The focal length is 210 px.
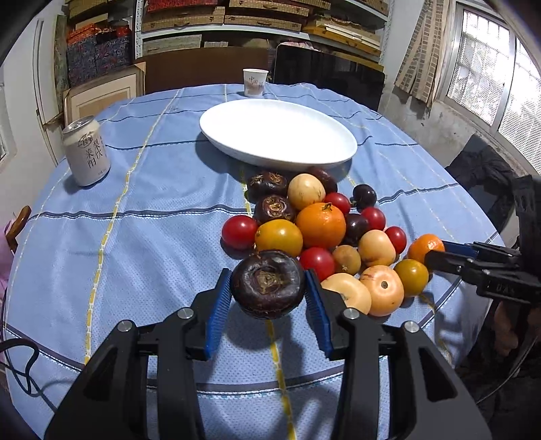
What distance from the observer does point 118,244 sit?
0.535ft

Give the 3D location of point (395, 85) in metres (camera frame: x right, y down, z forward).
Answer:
(1.069, -1.148, 1.203)

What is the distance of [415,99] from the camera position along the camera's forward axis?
3.699 feet

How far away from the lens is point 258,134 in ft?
1.068

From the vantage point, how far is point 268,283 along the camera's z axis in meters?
0.106

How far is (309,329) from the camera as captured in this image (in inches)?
5.51

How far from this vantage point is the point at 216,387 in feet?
0.331

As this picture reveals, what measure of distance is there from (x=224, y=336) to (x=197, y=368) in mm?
31

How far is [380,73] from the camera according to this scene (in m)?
1.220

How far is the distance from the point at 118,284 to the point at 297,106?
0.432 metres

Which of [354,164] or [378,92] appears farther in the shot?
[378,92]

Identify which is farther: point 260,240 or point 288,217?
point 288,217

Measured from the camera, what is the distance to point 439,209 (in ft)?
0.901

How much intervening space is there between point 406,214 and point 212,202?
0.819ft

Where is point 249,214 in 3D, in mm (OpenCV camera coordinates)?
(-18, -9, 213)

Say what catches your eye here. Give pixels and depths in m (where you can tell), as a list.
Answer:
- paper cup (255,82): 0.484 m
- dark brown round fruit (268,283): 0.106 m
- empty white oval plate (277,134): 0.337 m
- white drink can (86,151)

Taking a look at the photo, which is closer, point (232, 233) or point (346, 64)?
point (232, 233)

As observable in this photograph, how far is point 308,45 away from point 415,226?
1574 millimetres
